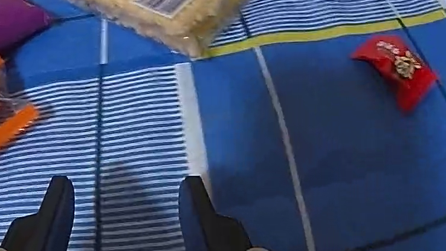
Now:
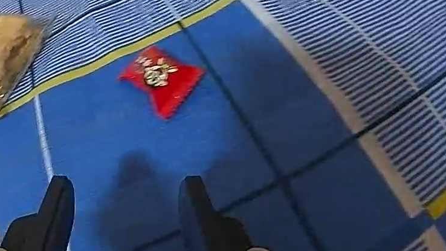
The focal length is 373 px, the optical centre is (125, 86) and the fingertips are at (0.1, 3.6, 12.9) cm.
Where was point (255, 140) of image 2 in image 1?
out of view
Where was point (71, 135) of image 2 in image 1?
[307, 102]
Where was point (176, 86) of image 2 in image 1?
[414, 83]
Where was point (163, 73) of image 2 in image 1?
[411, 66]
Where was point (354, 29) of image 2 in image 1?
out of view
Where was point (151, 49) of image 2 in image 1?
[391, 38]
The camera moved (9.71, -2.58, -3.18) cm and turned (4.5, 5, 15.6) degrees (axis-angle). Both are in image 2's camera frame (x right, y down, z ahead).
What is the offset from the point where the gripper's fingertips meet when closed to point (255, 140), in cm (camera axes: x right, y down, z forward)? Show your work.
Match in image 1: out of view, so can't triangulate
Estimated depth ≈ 15.5 cm
Right of the camera ≈ 5.7 cm
Down from the camera ≈ 2.3 cm
Offset = (right, down, depth) - fingertips = (5.7, 2.3, 15.5) - (0.1, 3.6, 12.9) = (5.6, -1.3, 2.6) cm
If I closed now, would that point be between the fingertips? no
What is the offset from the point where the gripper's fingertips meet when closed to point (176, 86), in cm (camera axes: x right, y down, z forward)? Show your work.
Match in image 1: (414, 83)
Lens distortion: too large to triangulate
Estimated depth ≈ 17.8 cm
Right of the camera = (x - centre x) * depth / focal length = (176 - 125) * 17.8 / 373 = 2.4 cm
Down from the camera = (y - centre y) * depth / focal length = (86 - 86) * 17.8 / 373 = 0.0 cm
Offset = (right, down, depth) - fingertips = (2.4, 0.0, 17.8) - (0.1, 3.6, 12.9) = (2.3, -3.6, 4.9) cm
If I closed now, would that point be between the fingertips? no
